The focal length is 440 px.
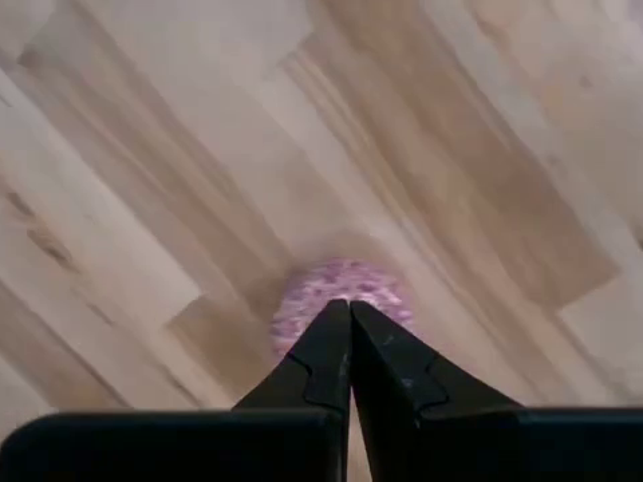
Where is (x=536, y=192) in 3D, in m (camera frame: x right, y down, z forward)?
(0.096, -0.022, 0.196)

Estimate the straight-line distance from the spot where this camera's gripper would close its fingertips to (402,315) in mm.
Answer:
110

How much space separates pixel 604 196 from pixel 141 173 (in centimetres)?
21.6

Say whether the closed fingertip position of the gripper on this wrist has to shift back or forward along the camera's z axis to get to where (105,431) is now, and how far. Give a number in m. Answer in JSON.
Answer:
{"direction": "back", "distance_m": 0.075}

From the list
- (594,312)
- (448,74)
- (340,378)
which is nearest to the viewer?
(340,378)

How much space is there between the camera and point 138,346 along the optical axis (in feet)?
0.806

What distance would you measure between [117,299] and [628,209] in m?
0.257

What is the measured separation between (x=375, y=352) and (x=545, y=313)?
0.167m

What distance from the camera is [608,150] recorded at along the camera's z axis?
18.8cm

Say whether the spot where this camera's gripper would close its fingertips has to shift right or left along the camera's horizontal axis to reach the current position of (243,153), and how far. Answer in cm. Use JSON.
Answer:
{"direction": "left", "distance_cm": 4.6}

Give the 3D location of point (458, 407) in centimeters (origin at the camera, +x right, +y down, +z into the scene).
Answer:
(1.8, 2.2, 5.8)

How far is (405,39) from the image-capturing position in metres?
0.185

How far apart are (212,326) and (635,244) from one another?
0.685 feet

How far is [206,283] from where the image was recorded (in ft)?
0.751

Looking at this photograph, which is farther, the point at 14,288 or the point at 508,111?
the point at 14,288

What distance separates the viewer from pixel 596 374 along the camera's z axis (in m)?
0.216

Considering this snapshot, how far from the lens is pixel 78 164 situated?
21.9 cm

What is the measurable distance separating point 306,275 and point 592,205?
0.135 m

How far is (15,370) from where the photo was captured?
262mm

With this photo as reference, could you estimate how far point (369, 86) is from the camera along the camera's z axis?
19.2cm

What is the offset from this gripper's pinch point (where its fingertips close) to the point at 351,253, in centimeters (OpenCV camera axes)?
(0.6, -1.2, 10.5)

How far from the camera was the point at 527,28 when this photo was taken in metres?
0.178

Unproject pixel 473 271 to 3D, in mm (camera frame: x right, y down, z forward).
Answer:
(72, 14, 210)

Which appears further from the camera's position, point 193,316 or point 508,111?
point 193,316

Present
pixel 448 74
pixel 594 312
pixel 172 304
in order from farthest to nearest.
1. pixel 172 304
2. pixel 594 312
3. pixel 448 74

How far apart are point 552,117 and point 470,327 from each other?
103mm

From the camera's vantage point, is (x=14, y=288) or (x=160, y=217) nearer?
(x=160, y=217)
